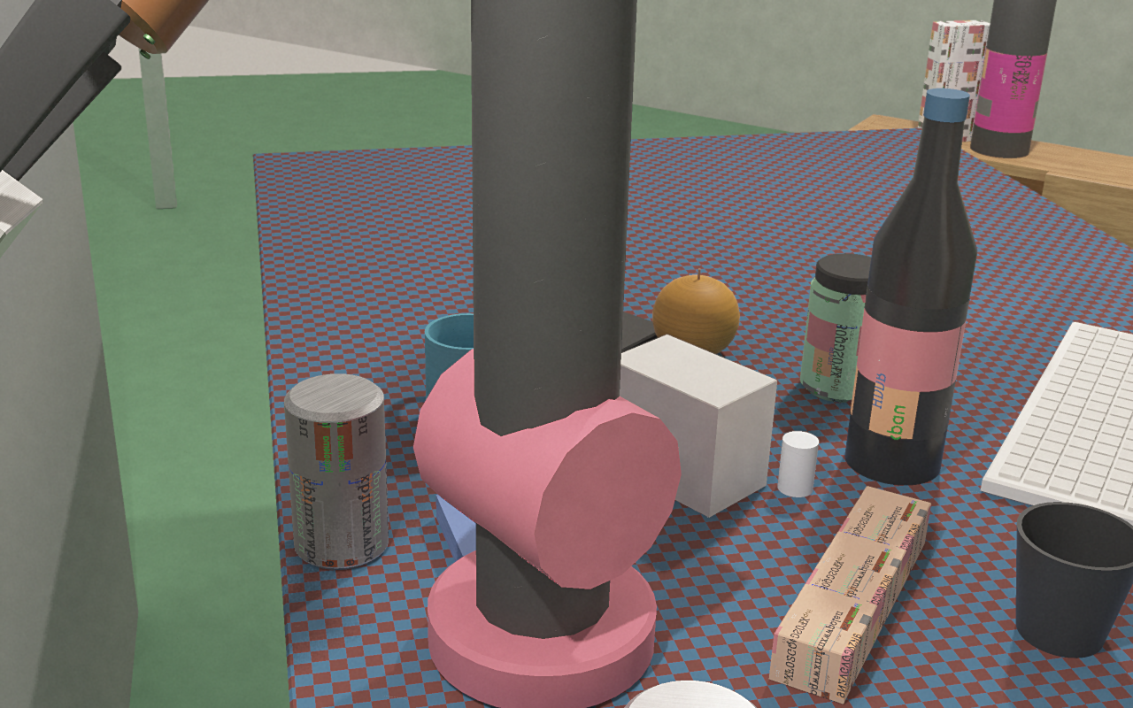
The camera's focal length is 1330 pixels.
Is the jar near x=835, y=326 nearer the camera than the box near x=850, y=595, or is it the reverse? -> the box
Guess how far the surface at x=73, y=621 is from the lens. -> 56.6 inches
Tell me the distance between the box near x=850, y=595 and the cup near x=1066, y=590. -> 5.2 inches
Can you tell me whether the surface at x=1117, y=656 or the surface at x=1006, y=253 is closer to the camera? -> the surface at x=1117, y=656
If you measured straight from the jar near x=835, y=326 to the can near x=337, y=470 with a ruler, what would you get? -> 18.5 inches
